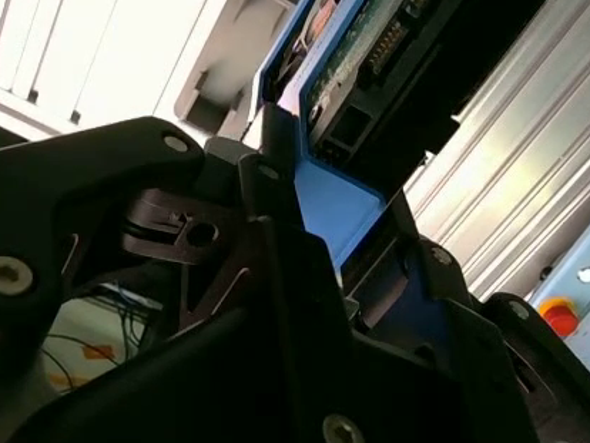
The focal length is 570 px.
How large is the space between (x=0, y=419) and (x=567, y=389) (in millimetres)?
95

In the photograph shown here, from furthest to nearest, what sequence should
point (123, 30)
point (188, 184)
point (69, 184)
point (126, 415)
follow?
point (123, 30) > point (188, 184) > point (69, 184) > point (126, 415)

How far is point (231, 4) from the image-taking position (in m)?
0.433

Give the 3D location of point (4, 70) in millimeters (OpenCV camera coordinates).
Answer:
(-250, -130, 472)

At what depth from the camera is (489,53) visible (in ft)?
0.384

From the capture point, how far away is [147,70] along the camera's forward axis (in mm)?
470

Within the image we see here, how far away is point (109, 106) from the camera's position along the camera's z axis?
48.8 cm

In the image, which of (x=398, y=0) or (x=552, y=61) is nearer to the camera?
(x=398, y=0)

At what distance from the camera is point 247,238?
99mm

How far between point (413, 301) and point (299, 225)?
2.9 cm

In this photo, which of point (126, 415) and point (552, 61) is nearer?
point (126, 415)

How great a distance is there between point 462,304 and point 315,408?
56mm

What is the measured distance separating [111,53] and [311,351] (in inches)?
17.53

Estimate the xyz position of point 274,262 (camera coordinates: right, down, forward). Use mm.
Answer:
(-3, 6, 88)

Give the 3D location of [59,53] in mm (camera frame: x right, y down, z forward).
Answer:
(-199, -142, 464)

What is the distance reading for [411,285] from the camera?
0.393ft

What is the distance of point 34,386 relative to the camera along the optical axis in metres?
0.070

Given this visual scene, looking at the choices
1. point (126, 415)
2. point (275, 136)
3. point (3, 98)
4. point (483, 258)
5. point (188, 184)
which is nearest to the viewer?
point (126, 415)

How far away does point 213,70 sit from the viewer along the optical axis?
1.514 feet

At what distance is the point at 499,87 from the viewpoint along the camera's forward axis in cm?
47.2

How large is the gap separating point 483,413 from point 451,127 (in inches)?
2.60

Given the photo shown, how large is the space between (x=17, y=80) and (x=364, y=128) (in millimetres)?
444

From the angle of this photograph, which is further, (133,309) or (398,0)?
(133,309)
